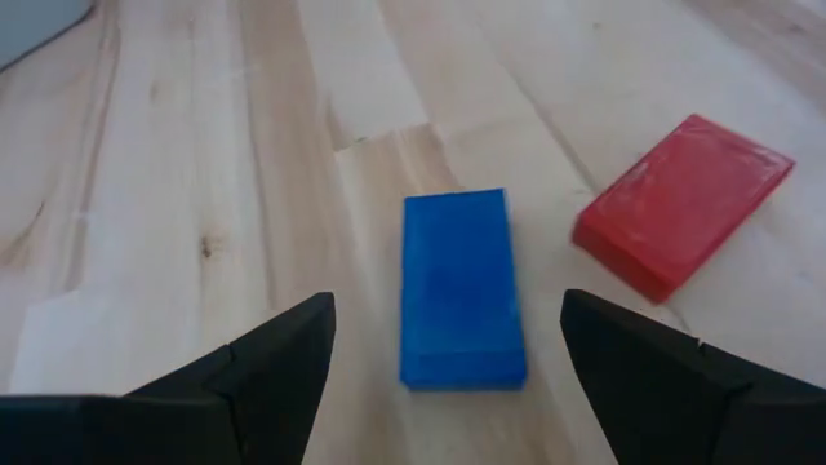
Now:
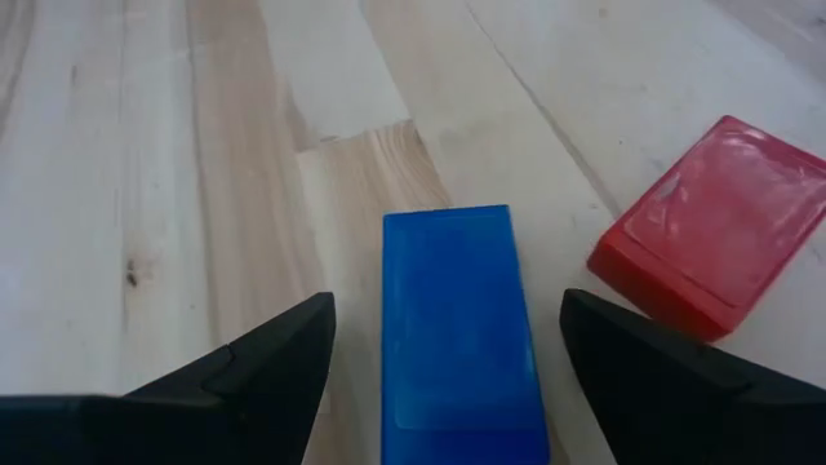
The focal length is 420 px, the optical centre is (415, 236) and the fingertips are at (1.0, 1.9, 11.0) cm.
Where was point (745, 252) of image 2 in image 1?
[698, 225]
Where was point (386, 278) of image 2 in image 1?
[406, 245]
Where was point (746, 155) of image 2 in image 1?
[705, 146]
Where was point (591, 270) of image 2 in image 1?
[571, 242]
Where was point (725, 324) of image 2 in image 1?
[675, 282]
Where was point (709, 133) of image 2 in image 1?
[676, 129]
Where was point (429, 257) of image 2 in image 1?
[439, 230]
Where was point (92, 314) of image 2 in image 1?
[176, 279]
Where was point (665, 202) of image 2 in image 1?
[633, 186]
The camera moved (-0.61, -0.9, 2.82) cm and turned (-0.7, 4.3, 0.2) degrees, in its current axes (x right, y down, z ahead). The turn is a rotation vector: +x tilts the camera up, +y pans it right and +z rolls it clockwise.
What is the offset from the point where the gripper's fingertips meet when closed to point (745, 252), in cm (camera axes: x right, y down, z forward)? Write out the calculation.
Match in image 1: (698, 225)
Lens distortion: small
Without the rotation = (698, 225) rotated by (0.7, -4.3, -0.2) degrees = (654, 220)
Shift in x = 654 - 745 = -91 px
Pixels from centre = 654 - 415 = 239 px
Depth = (focal length × move right - pixels from centre × move ahead) / shift = (420 × (-0.61) - 239 × 2.82) / (-91) = (-256.2 - 673.98) / (-91) = -930.18 / (-91) = 10.2 cm
Right of the camera = (x - centre x) × depth / focal length = (745 - 415) × 10.2 / 420 = 8.0 cm
Down from the camera = (y - centre y) × depth / focal length = (252 - 236) × 10.2 / 420 = 0.4 cm
Offset = (right, down, depth) - fingertips = (8.0, 0.4, 10.2) - (1.0, 1.9, 11.0) = (7.0, -1.5, -0.8) cm
Would closing now pinch that exact spot? no
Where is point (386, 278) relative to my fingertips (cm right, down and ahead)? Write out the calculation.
Match in image 1: (406, 245)
Lens distortion: small
Without the rotation = (406, 245) rotated by (0.7, -4.3, -0.2) degrees = (374, 240)
Shift in y = 240 - 278 = -38 px
Pixels from centre = 240 - 236 = 4 px
Depth = (focal length × move down - pixels from centre × move ahead) / shift = (420 × (-0.9) - 4 × 2.82) / (-38) = (-378 - 11.28) / (-38) = -389.28 / (-38) = 10.2 cm
Right of the camera = (x - centre x) × depth / focal length = (386 - 415) × 10.2 / 420 = -0.7 cm
Down from the camera = (y - centre y) × depth / focal length = (278 - 236) × 10.2 / 420 = 1.0 cm
Offset = (right, down, depth) - fingertips = (-0.7, 1.0, 10.2) - (1.0, 1.9, 11.0) = (-1.7, -0.9, -0.8) cm
Would closing now pinch that exact spot? maybe
